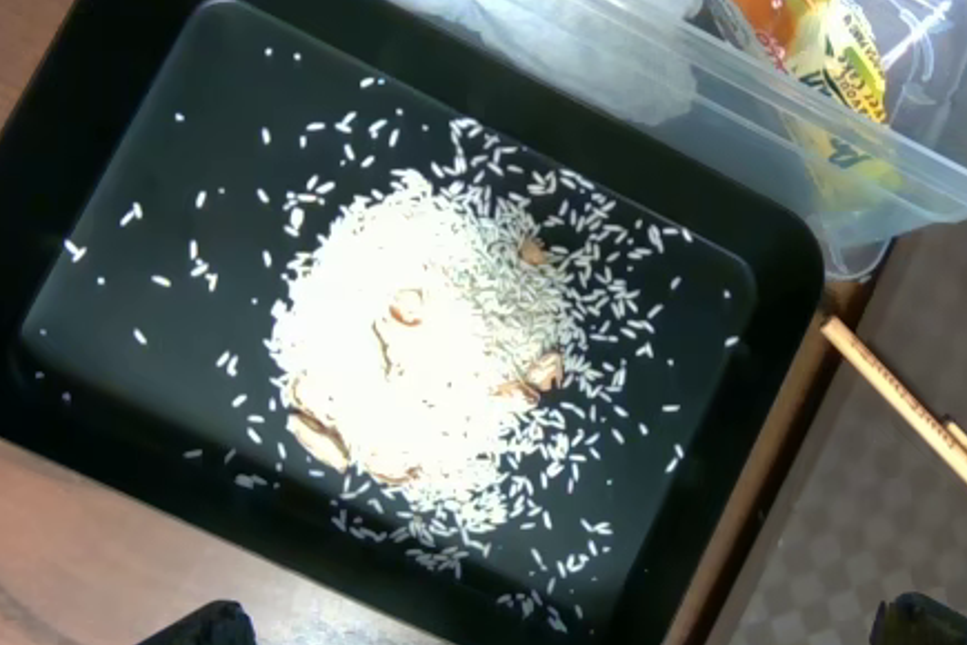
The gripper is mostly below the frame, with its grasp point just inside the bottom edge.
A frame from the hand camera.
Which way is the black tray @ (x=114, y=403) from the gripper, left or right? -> The black tray @ (x=114, y=403)? left.
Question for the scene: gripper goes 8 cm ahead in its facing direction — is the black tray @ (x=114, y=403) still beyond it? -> yes
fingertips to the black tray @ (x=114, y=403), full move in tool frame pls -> Move the gripper 16.7 cm left, 5.3 cm down and 16.6 cm forward.
